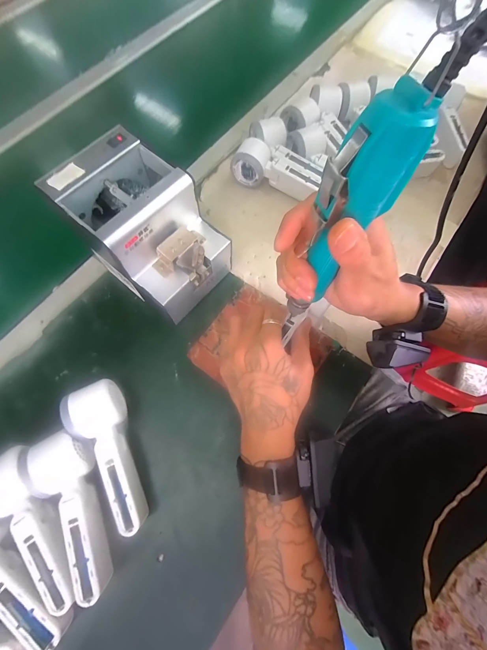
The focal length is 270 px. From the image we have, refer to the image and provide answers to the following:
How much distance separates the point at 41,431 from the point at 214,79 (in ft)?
5.726

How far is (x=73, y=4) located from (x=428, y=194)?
1275 millimetres

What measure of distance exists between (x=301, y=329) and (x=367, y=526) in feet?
0.906

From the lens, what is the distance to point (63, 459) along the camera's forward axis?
0.958ft

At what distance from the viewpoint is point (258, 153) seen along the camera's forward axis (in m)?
0.446

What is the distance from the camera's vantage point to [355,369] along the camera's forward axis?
1.245ft

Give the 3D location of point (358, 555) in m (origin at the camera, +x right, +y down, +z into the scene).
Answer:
(0.144, 0.290, 0.346)

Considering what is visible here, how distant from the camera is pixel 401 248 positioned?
42.5 centimetres

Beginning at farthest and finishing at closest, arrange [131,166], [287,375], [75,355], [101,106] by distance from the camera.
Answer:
[101,106], [75,355], [131,166], [287,375]

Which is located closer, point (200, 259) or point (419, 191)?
point (200, 259)

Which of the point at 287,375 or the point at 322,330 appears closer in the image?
the point at 287,375

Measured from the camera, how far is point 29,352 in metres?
0.369

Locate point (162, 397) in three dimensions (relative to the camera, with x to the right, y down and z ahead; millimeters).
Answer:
(-107, 95, 363)

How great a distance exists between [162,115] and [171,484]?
1.917 metres

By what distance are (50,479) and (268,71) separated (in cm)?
181.0

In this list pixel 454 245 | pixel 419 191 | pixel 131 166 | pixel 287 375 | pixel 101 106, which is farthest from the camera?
pixel 101 106

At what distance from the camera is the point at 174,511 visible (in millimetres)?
324

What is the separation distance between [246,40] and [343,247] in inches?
60.72

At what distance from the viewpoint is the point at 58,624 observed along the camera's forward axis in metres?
0.259

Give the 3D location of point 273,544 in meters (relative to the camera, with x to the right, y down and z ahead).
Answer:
(0.027, 0.197, 0.246)

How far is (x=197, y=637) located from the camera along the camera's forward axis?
28.0 centimetres

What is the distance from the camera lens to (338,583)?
0.388 meters

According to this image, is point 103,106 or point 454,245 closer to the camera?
point 454,245
